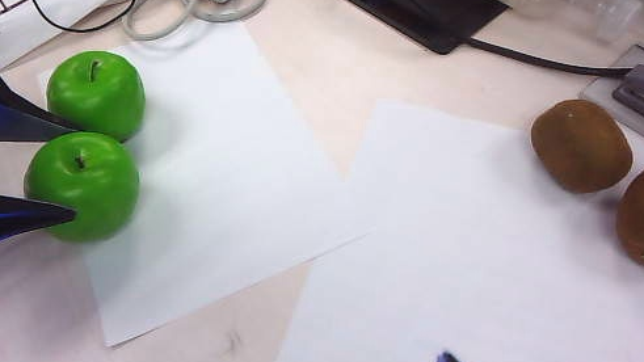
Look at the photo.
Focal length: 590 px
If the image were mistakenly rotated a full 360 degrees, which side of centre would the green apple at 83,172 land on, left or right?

left

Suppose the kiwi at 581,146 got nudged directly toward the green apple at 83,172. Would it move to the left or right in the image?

left

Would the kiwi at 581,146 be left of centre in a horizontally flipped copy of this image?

yes

